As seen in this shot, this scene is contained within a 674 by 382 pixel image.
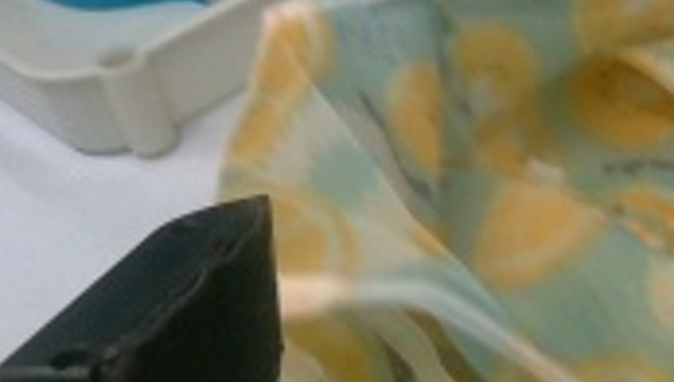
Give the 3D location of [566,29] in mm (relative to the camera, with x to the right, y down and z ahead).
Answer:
(65, -46, 233)

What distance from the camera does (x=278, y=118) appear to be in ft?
0.571

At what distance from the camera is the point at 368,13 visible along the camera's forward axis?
0.197 metres

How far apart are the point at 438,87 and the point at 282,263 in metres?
0.074

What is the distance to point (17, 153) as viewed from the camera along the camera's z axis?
1.093 feet

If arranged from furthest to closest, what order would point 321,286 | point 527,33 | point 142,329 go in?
point 527,33 > point 321,286 > point 142,329

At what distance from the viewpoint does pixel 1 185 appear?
32.1 cm

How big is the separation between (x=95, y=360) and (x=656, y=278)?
0.323 ft

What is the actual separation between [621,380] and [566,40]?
12.9 centimetres

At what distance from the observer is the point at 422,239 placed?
0.143 meters

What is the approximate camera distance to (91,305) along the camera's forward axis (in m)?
0.076

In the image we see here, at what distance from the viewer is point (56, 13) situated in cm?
41.3

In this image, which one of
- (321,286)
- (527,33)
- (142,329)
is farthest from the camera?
(527,33)

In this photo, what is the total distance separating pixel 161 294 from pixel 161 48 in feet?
0.777

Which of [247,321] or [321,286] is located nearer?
[247,321]

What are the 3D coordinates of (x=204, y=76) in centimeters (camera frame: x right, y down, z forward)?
(-4.5, -4.1, 32.2)

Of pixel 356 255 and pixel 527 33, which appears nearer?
pixel 356 255

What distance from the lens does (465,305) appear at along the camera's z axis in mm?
131

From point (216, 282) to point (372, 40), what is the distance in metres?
0.122

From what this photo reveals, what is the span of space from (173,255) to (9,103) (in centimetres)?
28.7

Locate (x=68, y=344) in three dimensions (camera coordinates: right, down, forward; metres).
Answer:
(-0.020, 0.012, 0.069)

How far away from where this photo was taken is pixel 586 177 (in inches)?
10.20

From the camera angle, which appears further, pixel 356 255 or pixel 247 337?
pixel 356 255
